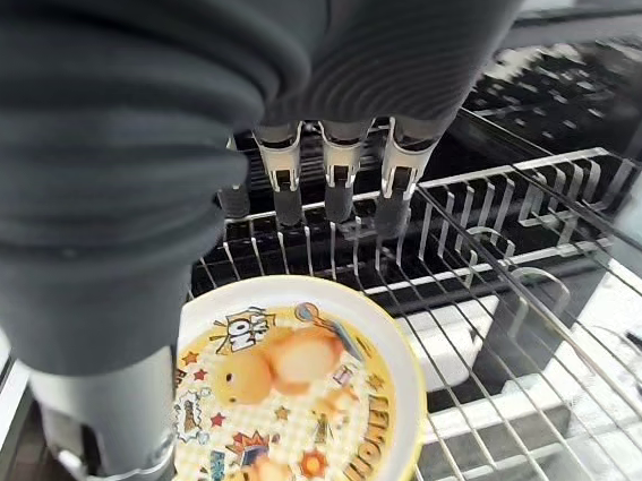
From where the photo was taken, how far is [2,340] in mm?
247

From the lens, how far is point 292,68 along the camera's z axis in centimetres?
6.3

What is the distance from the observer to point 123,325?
0.196 ft

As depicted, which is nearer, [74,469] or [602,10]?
[74,469]

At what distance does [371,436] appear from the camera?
20.3 cm

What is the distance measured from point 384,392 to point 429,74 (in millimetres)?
190

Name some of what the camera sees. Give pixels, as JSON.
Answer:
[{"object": "plate", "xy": [289, 428]}, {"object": "rack wires", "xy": [504, 259]}]

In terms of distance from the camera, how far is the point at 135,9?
0.043 metres

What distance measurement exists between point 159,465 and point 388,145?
4.44 inches

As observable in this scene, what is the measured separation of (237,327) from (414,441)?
0.428 ft

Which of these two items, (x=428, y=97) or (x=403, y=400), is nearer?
(x=428, y=97)

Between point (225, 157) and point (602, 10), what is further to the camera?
point (602, 10)

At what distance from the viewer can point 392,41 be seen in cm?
6.8

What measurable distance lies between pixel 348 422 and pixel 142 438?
161mm

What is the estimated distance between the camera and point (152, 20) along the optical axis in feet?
0.145

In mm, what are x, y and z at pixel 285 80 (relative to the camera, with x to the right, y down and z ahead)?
(-6, -28, 66)

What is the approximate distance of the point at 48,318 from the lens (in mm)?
55

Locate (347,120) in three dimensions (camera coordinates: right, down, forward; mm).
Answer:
(6, -29, 90)
